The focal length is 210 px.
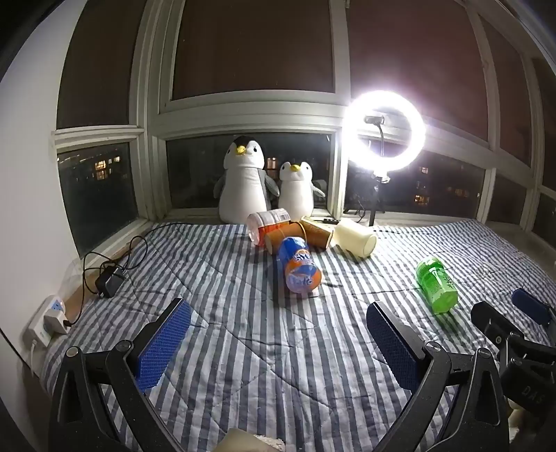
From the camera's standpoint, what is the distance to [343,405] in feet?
0.616

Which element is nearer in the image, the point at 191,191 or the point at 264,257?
the point at 264,257

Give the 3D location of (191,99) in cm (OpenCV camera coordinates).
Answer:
(-30.5, -48.1, 59.2)

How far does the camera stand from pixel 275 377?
0.757ft

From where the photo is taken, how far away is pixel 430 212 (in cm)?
81.4

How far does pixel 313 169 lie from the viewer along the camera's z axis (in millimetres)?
758

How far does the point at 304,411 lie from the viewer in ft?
0.608

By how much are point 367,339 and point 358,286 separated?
139 millimetres

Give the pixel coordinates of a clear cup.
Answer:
(268, 223)

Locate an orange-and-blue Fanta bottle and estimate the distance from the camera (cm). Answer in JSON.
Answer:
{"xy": [299, 269], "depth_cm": 37.0}

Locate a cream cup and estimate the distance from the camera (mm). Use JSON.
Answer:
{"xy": [356, 238], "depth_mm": 494}

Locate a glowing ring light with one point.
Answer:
[384,130]

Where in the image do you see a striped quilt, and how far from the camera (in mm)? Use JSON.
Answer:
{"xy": [264, 348], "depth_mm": 275}

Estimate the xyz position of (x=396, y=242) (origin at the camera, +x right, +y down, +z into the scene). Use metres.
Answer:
(0.357, 0.017, 0.585)

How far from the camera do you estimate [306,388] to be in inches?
8.46

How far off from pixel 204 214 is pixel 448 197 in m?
1.109

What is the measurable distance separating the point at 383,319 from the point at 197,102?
0.790 m

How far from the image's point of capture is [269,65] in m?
0.561

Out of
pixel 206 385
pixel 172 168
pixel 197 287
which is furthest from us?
pixel 172 168

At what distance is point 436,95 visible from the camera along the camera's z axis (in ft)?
1.836

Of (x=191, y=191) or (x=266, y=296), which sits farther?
(x=191, y=191)

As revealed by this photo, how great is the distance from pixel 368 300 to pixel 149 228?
0.687m
